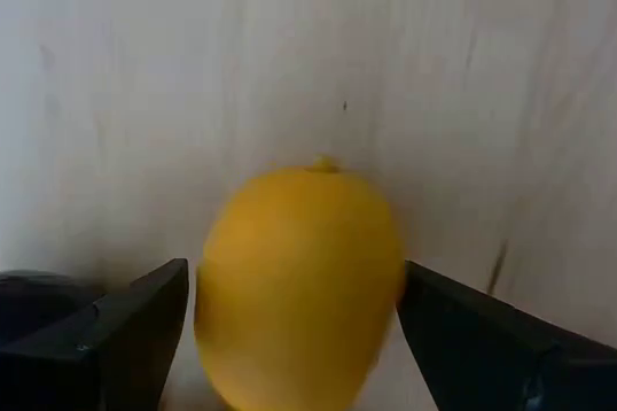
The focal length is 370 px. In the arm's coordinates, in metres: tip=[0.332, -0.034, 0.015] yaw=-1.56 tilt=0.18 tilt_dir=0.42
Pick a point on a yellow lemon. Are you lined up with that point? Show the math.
Yellow lemon: at (298, 288)
Where the gripper would land: (295, 275)
Gap right in the image ≈ 0.000 m
Gap up in the image ≈ 0.005 m, after correcting for the viewing angle (in raw pixels, the point is below the landing spot)
Image right, in the arm's axes = (cos(yaw), sin(yaw)) = (cos(-1.56), sin(-1.56)) = (0.011, -1.000)
Image up, in the arm's axes = (-sin(yaw), cos(yaw)) = (1.000, 0.011)
Move = gap right · image right + gap up · image up = 0.000 · (0.011, -1.000) + 0.005 · (1.000, 0.011) = (0.005, 0.000) m
Target = tip + move = (0.332, -0.034) + (0.005, 0.000) = (0.337, -0.034) m
Distance to move = √(0.005² + 0.000²) = 0.005 m
Lined up (within 0.02 m)? 0.005 < 0.02, so yes
